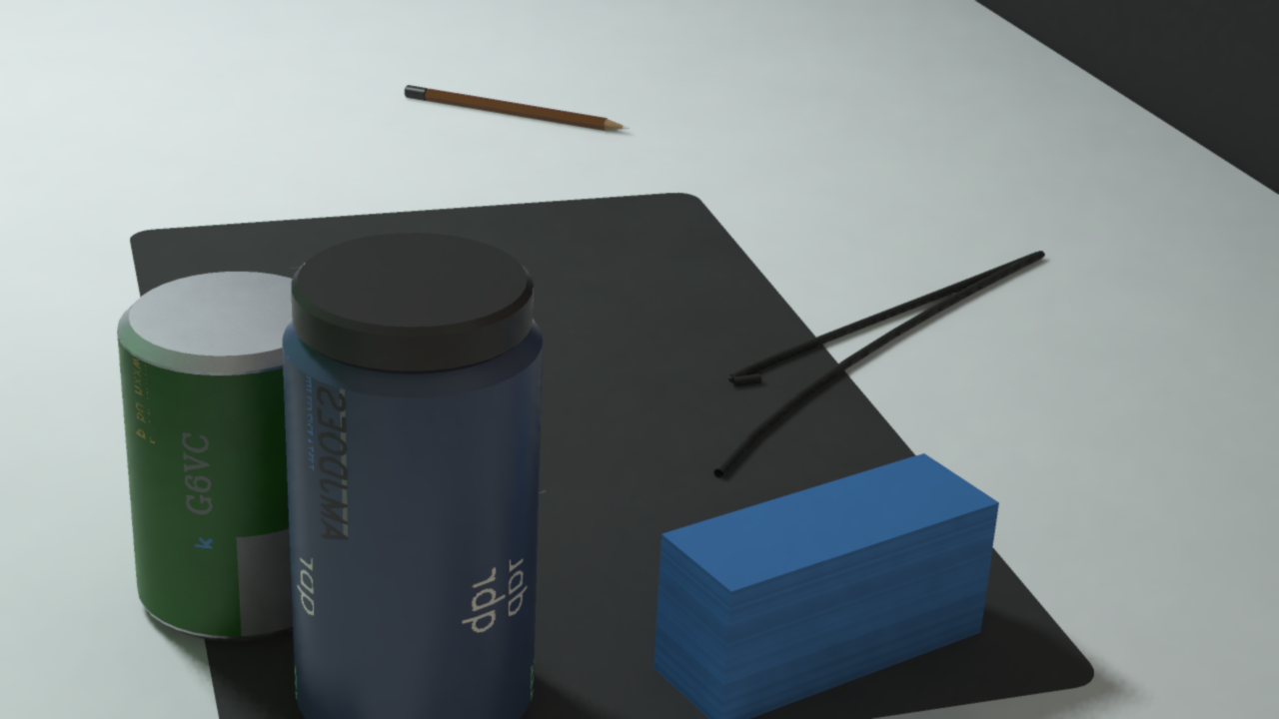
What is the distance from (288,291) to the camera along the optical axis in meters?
0.69

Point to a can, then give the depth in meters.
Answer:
(209,453), 0.658 meters

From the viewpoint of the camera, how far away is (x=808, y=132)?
1.18 meters

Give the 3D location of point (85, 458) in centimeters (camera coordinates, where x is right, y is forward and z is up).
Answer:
(-22.0, 80.4, -4.0)

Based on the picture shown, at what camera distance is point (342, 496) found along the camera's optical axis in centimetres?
59.6

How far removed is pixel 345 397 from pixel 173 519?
0.12m

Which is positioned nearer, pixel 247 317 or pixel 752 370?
pixel 247 317

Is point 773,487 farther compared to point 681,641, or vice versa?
point 773,487

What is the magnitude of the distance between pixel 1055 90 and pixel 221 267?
0.56 m

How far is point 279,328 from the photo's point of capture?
66.7 cm

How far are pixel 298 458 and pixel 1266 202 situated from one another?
2.255ft

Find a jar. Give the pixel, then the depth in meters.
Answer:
(413, 479), 0.589 meters

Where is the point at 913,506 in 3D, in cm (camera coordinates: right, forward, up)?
(9.4, 69.3, -5.0)

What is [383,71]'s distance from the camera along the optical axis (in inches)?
49.01

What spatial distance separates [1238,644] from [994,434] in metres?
0.16

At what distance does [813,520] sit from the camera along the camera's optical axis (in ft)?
2.24

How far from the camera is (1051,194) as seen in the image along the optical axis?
3.642 feet

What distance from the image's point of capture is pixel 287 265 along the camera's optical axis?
38.55 inches

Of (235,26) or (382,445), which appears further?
(235,26)
